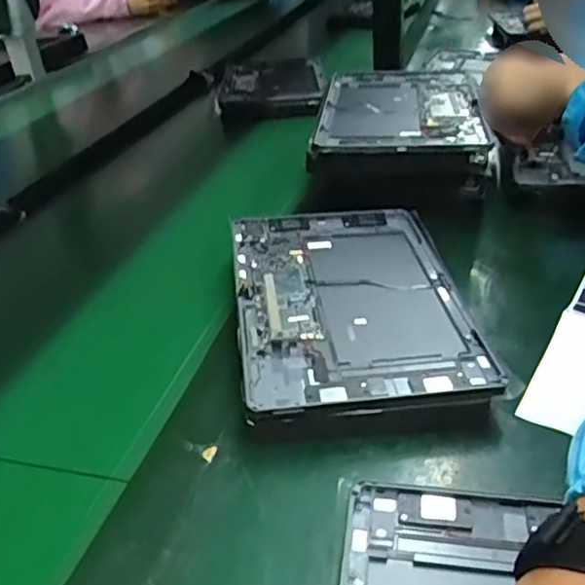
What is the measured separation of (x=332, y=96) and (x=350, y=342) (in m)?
0.37

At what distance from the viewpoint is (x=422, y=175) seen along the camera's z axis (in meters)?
0.60

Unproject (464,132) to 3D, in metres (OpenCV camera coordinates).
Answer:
(0.164, -0.152, 0.601)

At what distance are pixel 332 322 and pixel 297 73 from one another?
0.72 meters

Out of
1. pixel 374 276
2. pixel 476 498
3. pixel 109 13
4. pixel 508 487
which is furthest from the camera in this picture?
pixel 109 13

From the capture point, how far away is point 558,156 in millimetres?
686

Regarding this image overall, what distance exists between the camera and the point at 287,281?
50.4cm

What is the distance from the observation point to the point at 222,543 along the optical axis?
341mm

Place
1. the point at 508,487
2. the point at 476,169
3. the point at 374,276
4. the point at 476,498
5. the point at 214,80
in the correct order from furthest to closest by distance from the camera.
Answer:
1. the point at 214,80
2. the point at 476,169
3. the point at 374,276
4. the point at 508,487
5. the point at 476,498

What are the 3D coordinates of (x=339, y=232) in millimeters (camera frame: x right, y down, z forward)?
(43, -55, 578)

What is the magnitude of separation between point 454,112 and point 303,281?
273 mm

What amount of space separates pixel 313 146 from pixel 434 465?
1.103 ft

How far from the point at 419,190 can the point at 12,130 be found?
0.90m

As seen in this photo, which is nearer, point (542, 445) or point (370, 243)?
point (542, 445)

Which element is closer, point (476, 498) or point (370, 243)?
point (476, 498)

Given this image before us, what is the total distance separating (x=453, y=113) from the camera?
2.113 ft

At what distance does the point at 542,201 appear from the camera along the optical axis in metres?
0.62

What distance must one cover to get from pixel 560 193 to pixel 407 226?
16.5 centimetres

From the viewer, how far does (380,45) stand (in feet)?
3.49

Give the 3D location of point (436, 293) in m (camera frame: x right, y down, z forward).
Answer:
(0.112, 0.001, 0.490)

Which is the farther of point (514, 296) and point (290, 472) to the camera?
point (514, 296)

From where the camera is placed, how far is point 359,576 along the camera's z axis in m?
0.29

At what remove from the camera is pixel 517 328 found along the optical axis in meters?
0.49
